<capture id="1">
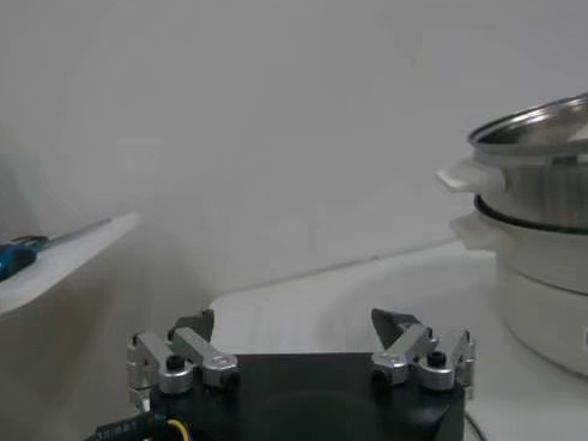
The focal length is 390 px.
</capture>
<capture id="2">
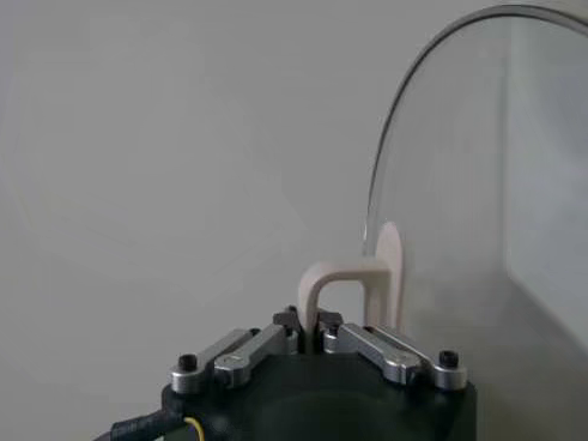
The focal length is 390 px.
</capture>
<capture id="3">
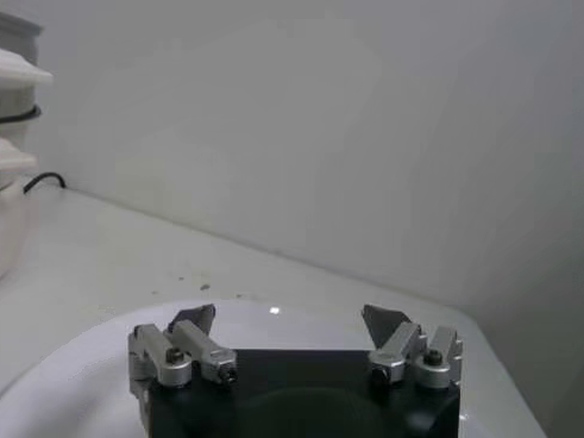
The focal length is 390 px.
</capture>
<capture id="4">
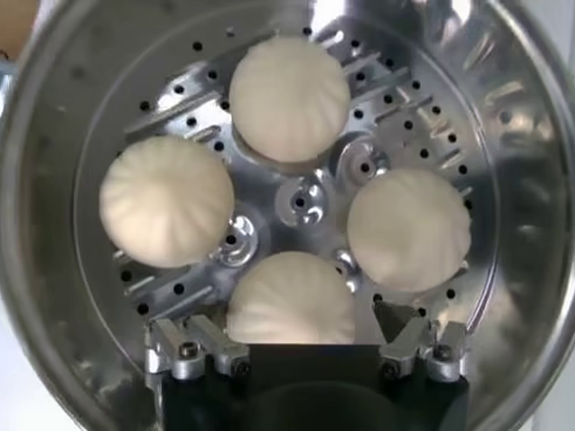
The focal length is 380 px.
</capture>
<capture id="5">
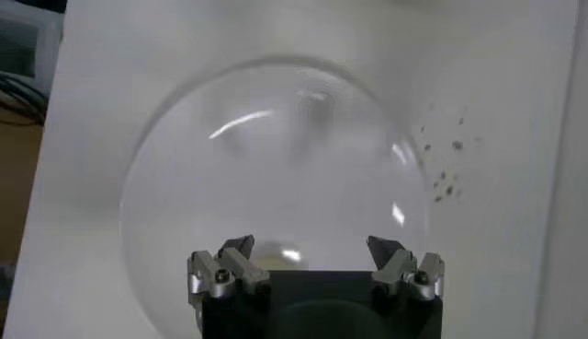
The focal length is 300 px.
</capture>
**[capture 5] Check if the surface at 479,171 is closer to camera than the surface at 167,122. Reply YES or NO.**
NO

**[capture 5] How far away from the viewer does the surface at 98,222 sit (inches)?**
roughly 11.8 inches

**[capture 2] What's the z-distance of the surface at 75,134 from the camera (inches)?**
roughly 25.9 inches

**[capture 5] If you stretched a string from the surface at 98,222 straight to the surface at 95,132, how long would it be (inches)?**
roughly 3.6 inches

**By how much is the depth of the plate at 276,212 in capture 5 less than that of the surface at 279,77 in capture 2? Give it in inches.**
10.6 inches

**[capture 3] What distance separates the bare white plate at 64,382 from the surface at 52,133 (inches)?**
roughly 18.6 inches

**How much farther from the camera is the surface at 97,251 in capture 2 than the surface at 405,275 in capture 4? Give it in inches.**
19.3 inches

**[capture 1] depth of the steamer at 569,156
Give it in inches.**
roughly 11.6 inches

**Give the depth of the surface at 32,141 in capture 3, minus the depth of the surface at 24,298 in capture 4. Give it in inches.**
16.7 inches

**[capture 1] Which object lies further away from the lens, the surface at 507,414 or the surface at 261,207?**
the surface at 261,207

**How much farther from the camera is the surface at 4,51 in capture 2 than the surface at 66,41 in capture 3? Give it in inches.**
3.5 inches

